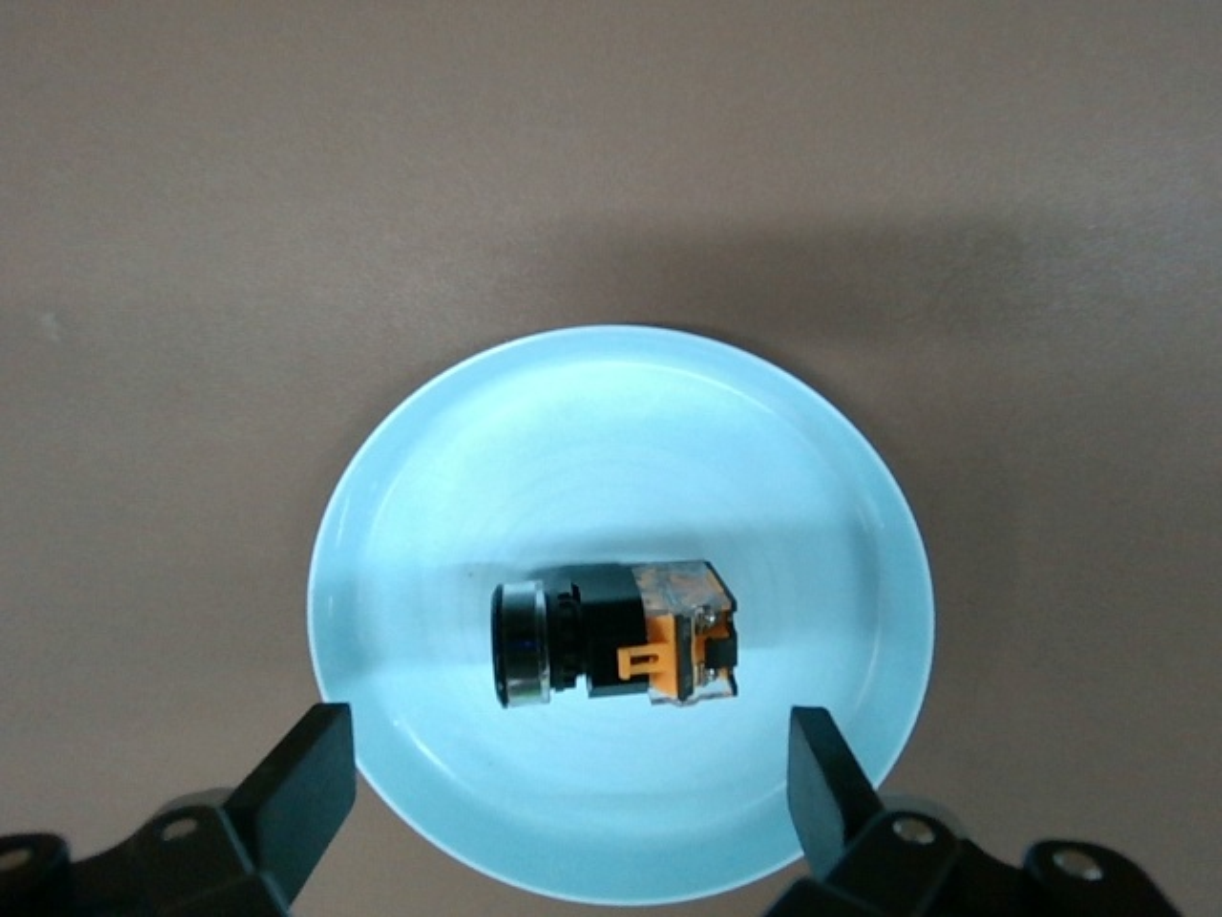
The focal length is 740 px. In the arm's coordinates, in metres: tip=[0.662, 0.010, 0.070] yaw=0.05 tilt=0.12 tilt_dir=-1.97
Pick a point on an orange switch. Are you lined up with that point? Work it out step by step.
Orange switch: pixel (611, 642)
Spot straight below the gripper: (585, 673)
Gap right in the image ≈ 0.007 m
Gap up in the image ≈ 0.009 m
Image right, in the arm's axes = (cos(yaw), sin(yaw)) = (cos(0.05), sin(0.05)) = (0.999, 0.050)
Image up, in the arm's axes = (-sin(yaw), cos(yaw)) = (-0.050, 0.999)
Move = gap right × image right + gap up × image up = 0.007 × (0.999, 0.050) + 0.009 × (-0.050, 0.999) = (0.007, 0.009) m
Target = tip + move = (0.662, 0.010) + (0.007, 0.009) = (0.669, 0.019) m
Length of the move = √(0.007² + 0.009²) = 0.011 m
Lined up (within 0.02 m)? 0.011 < 0.02, so yes
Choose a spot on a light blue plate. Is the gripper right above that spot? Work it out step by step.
Light blue plate: pixel (764, 442)
Spot straight below the gripper: (585, 673)
Gap right in the image ≈ 0.050 m
Gap up in the image ≈ 0.059 m
Image right, in the arm's axes = (cos(yaw), sin(yaw)) = (cos(0.05), sin(0.05)) = (0.999, 0.050)
Image up, in the arm's axes = (-sin(yaw), cos(yaw)) = (-0.050, 0.999)
Move = gap right × image right + gap up × image up = 0.050 × (0.999, 0.050) + 0.059 × (-0.050, 0.999) = (0.047, 0.061) m
Target = tip + move = (0.662, 0.010) + (0.047, 0.061) = (0.709, 0.071) m
Length of the move = √(0.047² + 0.061²) = 0.077 m
Lined up (within 0.02 m)? 0.077 ≥ 0.02, so no
